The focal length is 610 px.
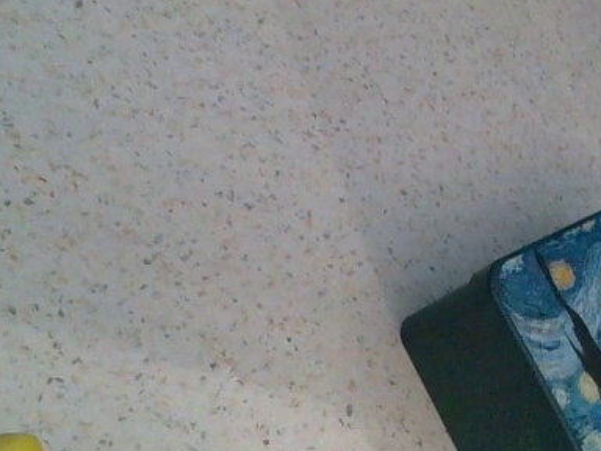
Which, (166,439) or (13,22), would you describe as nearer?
(166,439)

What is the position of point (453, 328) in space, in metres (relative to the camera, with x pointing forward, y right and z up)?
(0.256, 0.065, -0.044)

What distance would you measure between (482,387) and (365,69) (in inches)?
7.88

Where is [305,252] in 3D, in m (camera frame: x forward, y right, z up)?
(0.295, 0.003, -0.013)

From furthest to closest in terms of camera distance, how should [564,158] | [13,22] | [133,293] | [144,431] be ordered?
[564,158]
[13,22]
[133,293]
[144,431]

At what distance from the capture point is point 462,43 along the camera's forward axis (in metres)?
0.409

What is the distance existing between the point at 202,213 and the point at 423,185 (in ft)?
0.424

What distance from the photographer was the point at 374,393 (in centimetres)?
27.7

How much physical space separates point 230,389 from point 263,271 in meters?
0.056

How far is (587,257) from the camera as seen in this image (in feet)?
0.844

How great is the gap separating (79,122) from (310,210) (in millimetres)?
114

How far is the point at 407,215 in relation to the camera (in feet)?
1.078

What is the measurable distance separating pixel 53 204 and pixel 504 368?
0.197 metres

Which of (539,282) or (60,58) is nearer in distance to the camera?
(539,282)

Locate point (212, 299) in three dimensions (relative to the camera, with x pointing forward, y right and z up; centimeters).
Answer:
(26.8, -3.8, -3.3)

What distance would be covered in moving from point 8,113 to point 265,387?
0.161 metres

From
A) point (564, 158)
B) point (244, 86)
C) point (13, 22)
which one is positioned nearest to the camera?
point (13, 22)

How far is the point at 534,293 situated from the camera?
0.237 m

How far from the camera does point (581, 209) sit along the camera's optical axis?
0.385 meters

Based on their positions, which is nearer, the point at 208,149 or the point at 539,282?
the point at 539,282

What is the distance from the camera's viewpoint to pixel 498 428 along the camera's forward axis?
0.815 ft

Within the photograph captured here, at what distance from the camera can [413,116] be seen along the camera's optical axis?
362mm

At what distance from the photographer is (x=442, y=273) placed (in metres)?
0.321
